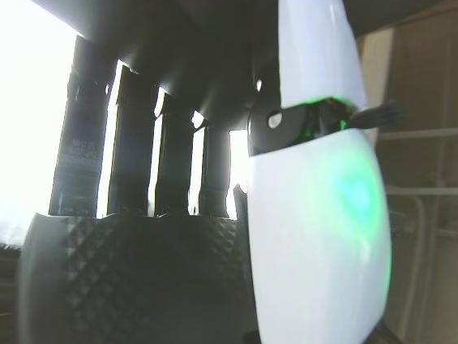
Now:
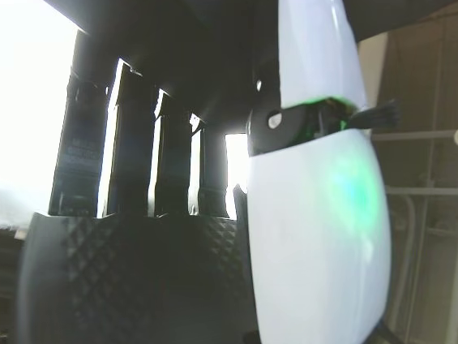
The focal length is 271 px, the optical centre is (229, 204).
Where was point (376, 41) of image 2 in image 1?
[382, 37]
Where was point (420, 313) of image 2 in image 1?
[431, 318]
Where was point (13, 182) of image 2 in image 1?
out of view
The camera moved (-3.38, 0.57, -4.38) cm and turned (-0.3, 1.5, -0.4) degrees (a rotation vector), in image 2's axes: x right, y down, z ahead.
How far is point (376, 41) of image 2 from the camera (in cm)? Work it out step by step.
Match in image 1: (382, 37)
Lens distortion: small
Corrected for the turn = (382, 37) rotated by (0.3, -1.5, 0.4) degrees = (374, 38)
Parallax in y = 38 − 41 = -3 px, too small to triangulate
Estimated depth ≈ 221.0 cm
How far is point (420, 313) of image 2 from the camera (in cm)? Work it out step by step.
Match in image 1: (431, 318)
Lens distortion: too large to triangulate
Estimated depth ≈ 200.8 cm
